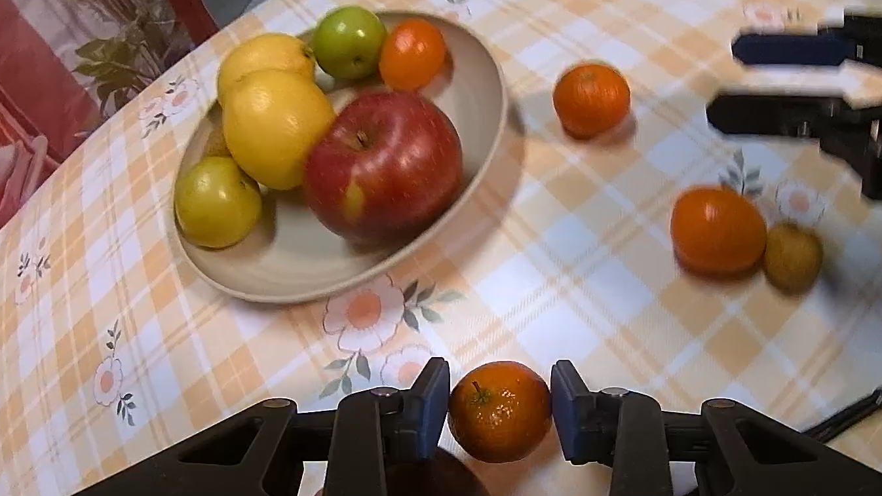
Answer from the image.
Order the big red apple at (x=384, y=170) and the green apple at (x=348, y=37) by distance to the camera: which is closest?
The big red apple
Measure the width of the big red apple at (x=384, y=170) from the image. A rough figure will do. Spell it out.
Fifty-eight millimetres
